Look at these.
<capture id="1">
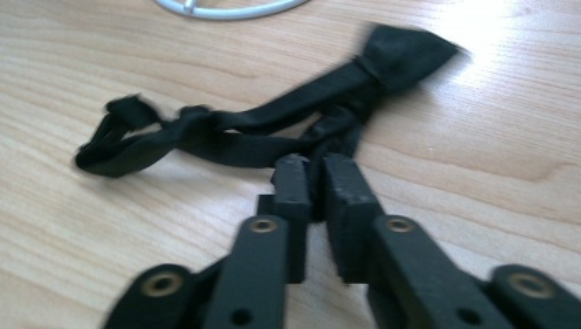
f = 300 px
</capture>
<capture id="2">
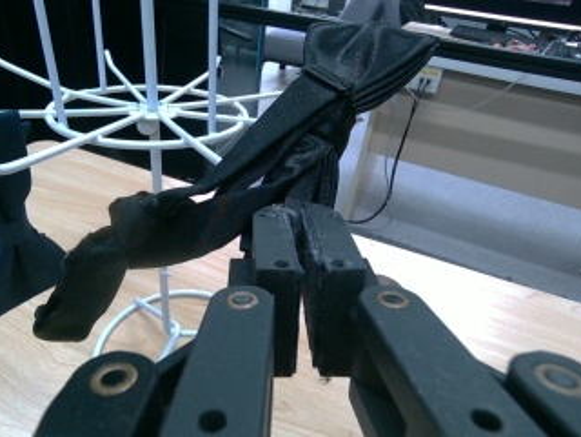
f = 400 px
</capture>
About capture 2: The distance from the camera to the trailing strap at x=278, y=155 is 12 cm.
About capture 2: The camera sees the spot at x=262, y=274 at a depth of 8 cm.
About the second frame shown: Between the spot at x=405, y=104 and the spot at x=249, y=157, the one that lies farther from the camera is the spot at x=405, y=104.
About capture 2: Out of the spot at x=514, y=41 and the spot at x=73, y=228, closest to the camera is the spot at x=73, y=228.
